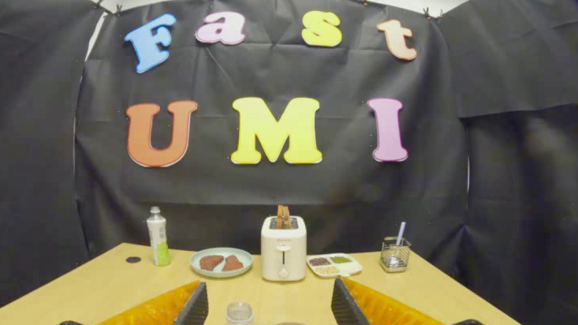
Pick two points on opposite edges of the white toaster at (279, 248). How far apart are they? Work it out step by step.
True span ≈ 11.9 cm
Edges: (261, 248), (305, 248)
Span in pixels = 305 - 261 = 44 px
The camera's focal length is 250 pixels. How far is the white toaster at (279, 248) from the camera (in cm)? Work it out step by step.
Distance = focal length * true span / span in pixels = 250 * 11.9 / 44 = 67.6 cm
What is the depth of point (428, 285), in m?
0.525
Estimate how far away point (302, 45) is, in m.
0.955
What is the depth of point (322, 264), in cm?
74.3
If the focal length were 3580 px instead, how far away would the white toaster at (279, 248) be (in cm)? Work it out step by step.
Distance = focal length * true span / span in pixels = 3580 * 11.9 / 44 = 968.2 cm
